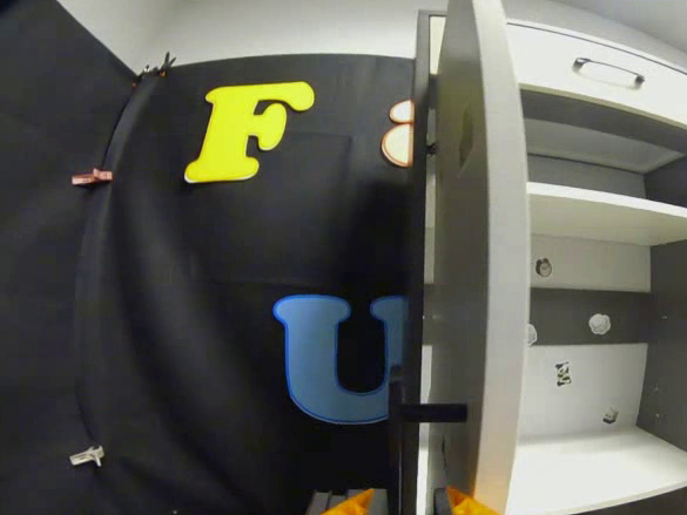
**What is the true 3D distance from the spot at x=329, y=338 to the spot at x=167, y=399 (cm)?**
41.3 centimeters.

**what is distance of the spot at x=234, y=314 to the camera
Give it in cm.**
75.8 centimeters.

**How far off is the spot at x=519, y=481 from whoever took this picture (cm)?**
41.6 centimeters.

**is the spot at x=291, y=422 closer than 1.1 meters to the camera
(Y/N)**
Y.

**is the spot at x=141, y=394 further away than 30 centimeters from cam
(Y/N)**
Y.

